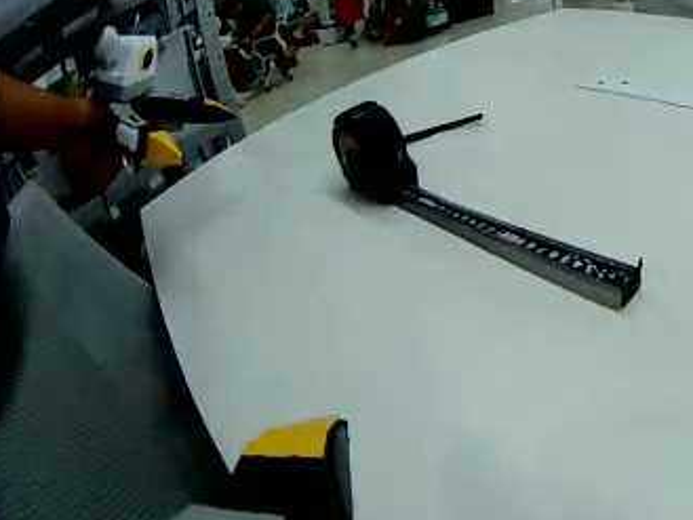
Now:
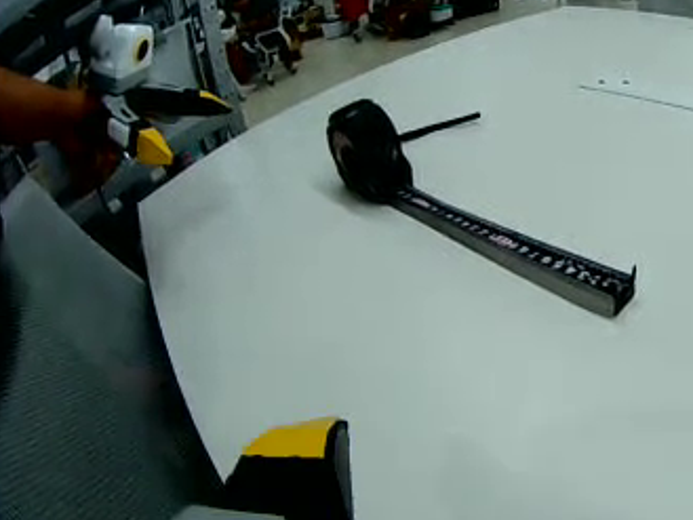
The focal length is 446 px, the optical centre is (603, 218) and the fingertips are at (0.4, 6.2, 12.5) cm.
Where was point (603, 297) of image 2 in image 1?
[610, 290]
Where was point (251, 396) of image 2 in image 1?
[261, 393]
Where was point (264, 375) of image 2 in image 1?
[272, 374]
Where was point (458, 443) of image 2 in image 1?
[464, 439]
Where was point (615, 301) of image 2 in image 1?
[621, 293]
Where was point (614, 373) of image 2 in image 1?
[618, 369]
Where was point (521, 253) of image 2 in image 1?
[528, 249]
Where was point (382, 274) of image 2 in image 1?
[390, 273]
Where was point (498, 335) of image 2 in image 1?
[507, 329]
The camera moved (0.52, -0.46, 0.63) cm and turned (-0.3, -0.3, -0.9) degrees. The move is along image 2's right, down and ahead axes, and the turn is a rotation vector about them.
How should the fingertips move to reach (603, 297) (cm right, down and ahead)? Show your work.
Same point in image 1: (610, 290)
Lens distortion: small
Without the rotation = (610, 290) rotated by (0.3, 0.3, 0.9) degrees = (611, 288)
Shift in y = 288 − 297 = -9 px, too small to triangulate
Estimated depth ≈ 26.7 cm
Right of the camera = (x − centre x) × depth ÷ focal length = (603 − 603) × 26.7 ÷ 446 = 0.0 cm
Down from the camera = (y − centre y) × depth ÷ focal length = (297 − 218) × 26.7 ÷ 446 = 4.7 cm
Offset = (right, down, depth) − fingertips = (0.0, 4.7, 26.7) − (0.4, 6.2, 12.5) = (-0.4, -1.5, 14.2) cm
Between the fingers? no
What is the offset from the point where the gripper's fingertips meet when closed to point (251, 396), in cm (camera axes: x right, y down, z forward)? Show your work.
Same point in image 1: (261, 393)
Lens distortion: too large to triangulate
Estimated depth ≈ 19.9 cm
Right of the camera ≈ -22.2 cm
Down from the camera ≈ 11.3 cm
Offset = (right, down, depth) − fingertips = (-22.2, 11.3, 19.9) − (0.4, 6.2, 12.5) = (-22.6, 5.1, 7.4) cm
Between the fingers? no
